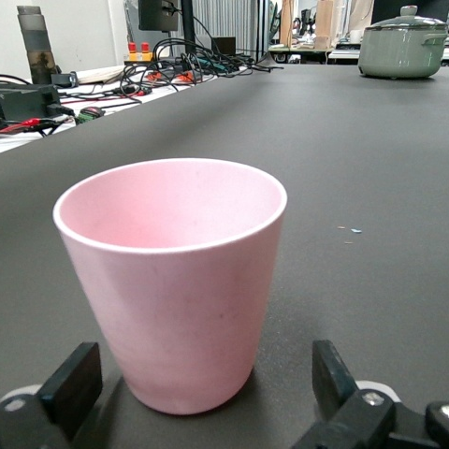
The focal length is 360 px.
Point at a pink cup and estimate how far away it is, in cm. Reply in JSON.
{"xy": [170, 238], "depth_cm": 16.3}
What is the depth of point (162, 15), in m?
1.21
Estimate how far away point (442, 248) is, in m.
0.24
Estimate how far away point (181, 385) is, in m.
0.13
